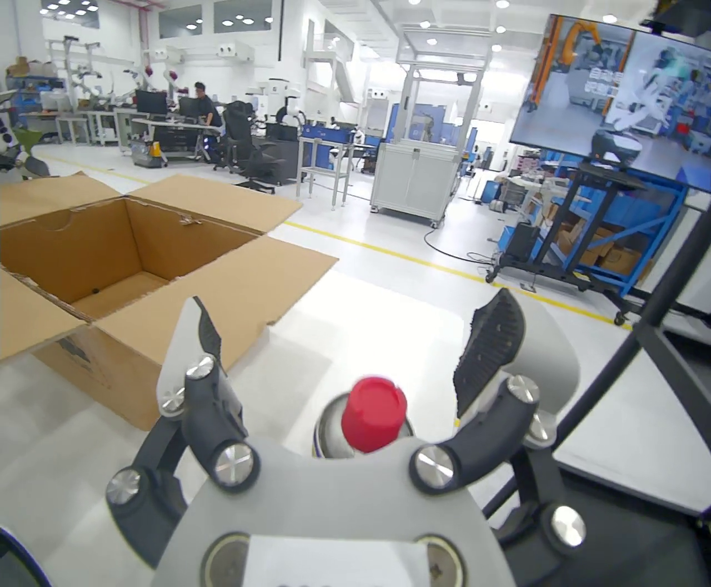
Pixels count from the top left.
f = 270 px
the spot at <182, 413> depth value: 7.7cm.
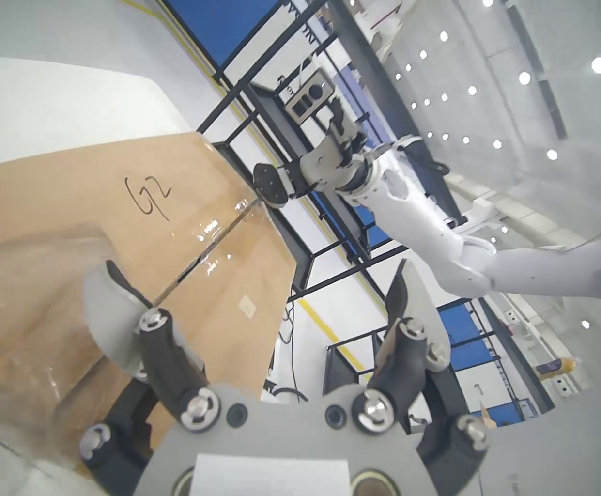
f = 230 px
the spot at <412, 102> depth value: 495.0cm.
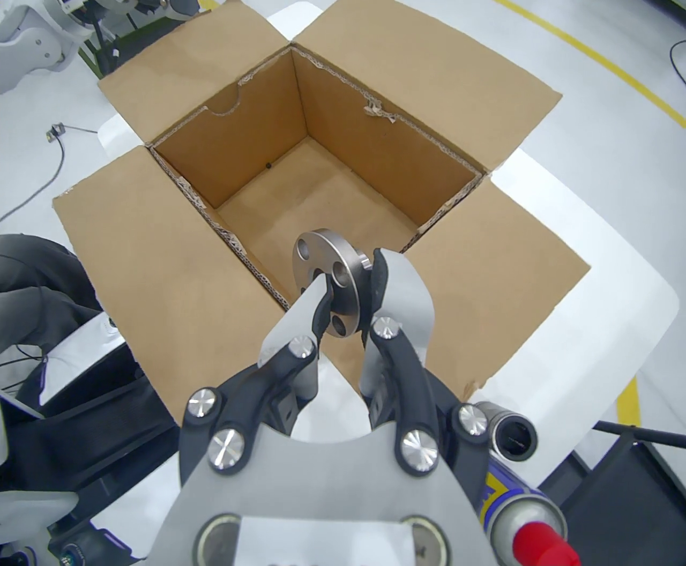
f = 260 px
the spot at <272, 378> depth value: 7.8cm.
